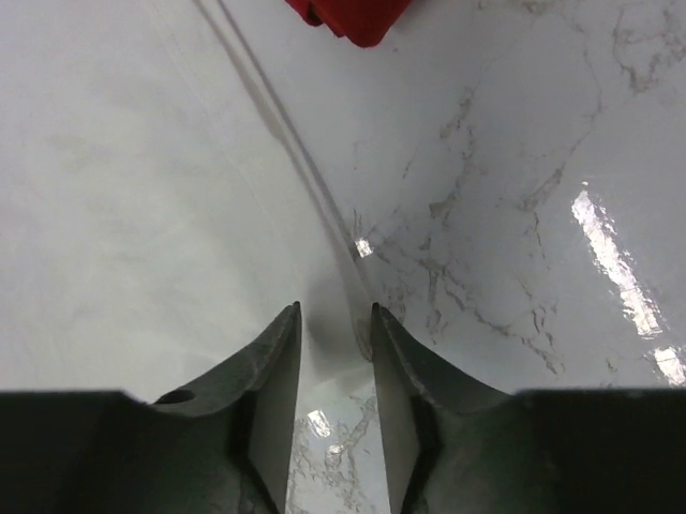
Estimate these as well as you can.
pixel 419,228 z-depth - 14.0 cm
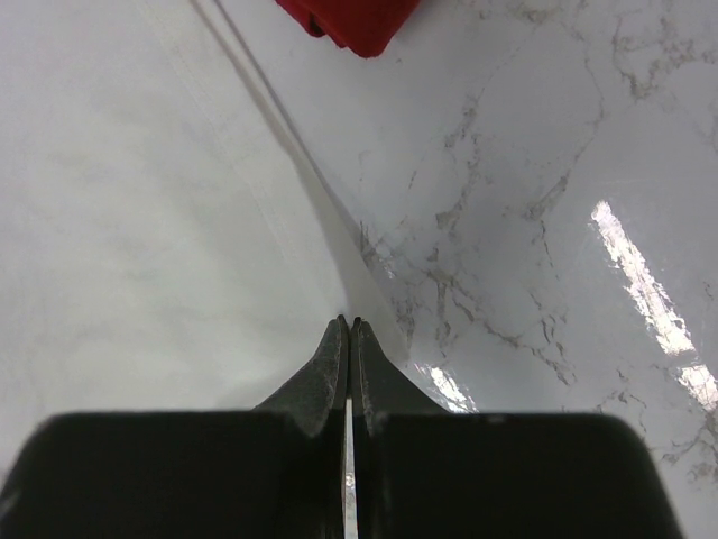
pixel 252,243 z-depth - 16.9 cm
